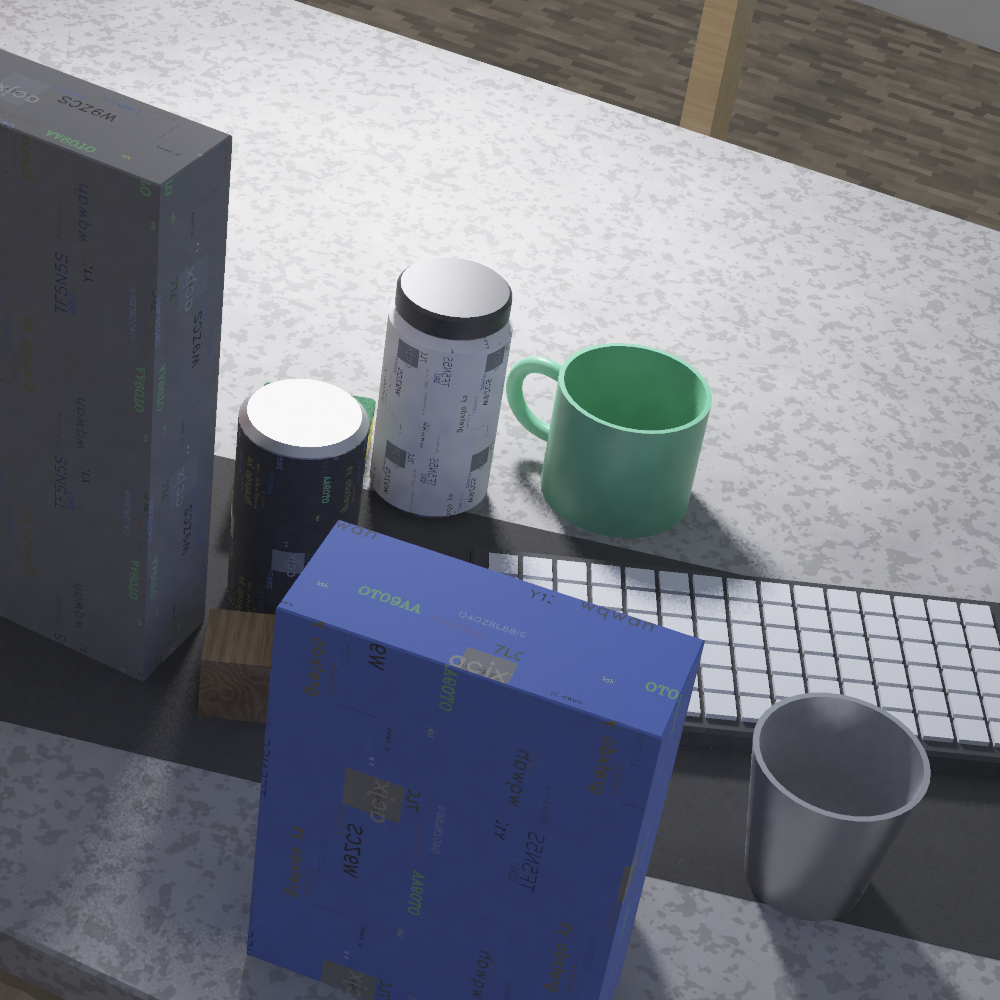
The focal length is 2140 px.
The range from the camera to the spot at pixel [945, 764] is 43 inches.
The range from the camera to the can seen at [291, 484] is 42 inches.
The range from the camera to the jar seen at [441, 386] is 46 inches.
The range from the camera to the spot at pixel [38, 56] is 63 inches.
